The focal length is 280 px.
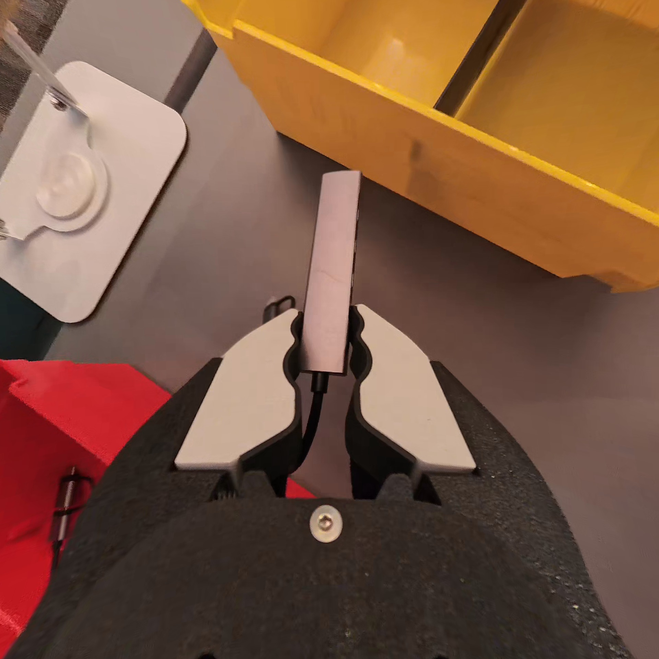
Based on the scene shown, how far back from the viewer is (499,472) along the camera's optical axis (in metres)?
0.062

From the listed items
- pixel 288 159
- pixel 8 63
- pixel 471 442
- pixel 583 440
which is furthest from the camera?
pixel 8 63

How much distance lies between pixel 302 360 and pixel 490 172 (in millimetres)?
130

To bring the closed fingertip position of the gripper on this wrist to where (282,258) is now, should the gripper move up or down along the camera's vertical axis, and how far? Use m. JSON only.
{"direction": "up", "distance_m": 0.053}

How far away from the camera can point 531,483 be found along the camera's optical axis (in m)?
0.060

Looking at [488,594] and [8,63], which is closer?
[488,594]

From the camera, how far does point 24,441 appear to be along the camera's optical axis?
21.0 cm

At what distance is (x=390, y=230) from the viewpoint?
0.228 metres

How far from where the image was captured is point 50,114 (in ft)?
0.900

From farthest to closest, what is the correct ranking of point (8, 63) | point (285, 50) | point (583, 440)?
point (8, 63)
point (583, 440)
point (285, 50)

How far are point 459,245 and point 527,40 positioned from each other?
0.163 meters

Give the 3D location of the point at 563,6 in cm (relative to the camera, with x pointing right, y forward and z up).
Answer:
(17.7, 20.9, 24.5)

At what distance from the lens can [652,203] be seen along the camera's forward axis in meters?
0.169

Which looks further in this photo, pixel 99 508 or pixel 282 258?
pixel 282 258

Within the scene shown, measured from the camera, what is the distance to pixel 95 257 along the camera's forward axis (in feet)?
0.863

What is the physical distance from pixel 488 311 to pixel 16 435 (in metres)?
0.364

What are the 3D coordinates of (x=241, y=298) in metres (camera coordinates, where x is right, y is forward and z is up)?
(-0.078, 0.245, 0.027)

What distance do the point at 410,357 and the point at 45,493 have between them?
14.01 inches

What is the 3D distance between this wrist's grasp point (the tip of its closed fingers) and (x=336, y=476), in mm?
155

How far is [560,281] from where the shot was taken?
20.8 centimetres

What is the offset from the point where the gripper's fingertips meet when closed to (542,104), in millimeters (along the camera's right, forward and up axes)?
(163, 66, 162)

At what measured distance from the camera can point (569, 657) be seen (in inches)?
1.44

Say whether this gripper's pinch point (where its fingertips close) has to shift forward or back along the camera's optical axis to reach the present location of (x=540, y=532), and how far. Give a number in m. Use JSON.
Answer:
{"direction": "back", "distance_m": 0.092}

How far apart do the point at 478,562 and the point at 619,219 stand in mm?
151

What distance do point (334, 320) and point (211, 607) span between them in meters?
0.094

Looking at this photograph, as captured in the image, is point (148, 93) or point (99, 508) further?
point (148, 93)

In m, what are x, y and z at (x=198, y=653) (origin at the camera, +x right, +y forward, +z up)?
(-0.017, 0.036, -0.043)
